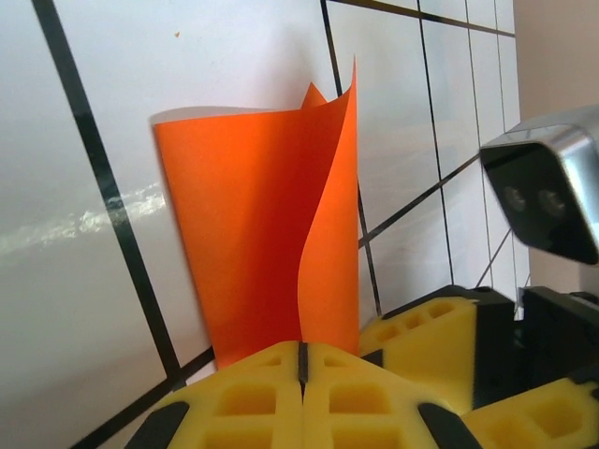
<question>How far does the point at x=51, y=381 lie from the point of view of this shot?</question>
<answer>roughly 72 mm</answer>
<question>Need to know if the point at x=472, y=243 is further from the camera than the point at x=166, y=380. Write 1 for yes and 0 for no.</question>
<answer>1</answer>
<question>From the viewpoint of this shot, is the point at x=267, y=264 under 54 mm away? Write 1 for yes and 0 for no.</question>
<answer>0</answer>
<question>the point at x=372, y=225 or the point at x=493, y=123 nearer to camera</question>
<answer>the point at x=372, y=225</answer>
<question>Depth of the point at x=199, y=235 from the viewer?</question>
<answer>roughly 96 mm</answer>
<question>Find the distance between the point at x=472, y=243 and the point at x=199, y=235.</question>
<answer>roughly 253 mm</answer>
